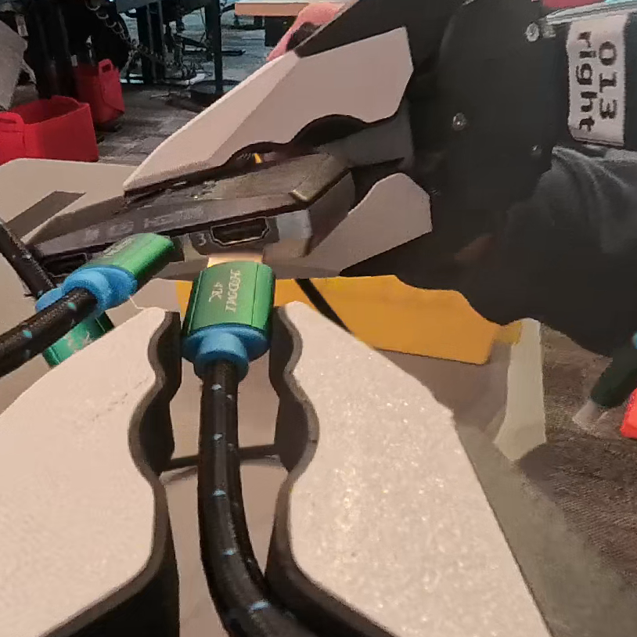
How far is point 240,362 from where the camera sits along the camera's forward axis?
0.124m

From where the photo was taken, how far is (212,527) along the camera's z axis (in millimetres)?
88

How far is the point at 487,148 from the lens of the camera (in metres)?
0.240

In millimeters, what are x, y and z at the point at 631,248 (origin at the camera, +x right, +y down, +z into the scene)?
(152, -33, 349)

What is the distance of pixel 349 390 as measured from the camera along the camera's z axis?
0.101 metres

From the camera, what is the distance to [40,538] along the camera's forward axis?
0.069 meters

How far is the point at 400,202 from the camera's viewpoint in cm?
22.8

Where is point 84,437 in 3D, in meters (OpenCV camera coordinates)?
(-0.034, 0.017, 0.086)

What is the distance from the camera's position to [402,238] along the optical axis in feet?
0.760

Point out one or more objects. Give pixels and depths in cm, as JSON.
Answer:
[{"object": "switch", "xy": [207, 193], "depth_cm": 17.6}, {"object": "green HDMI plug", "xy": [228, 305], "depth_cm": 13.2}, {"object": "white label", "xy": [598, 81], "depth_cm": 23.2}]

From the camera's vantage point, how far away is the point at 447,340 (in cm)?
52.3
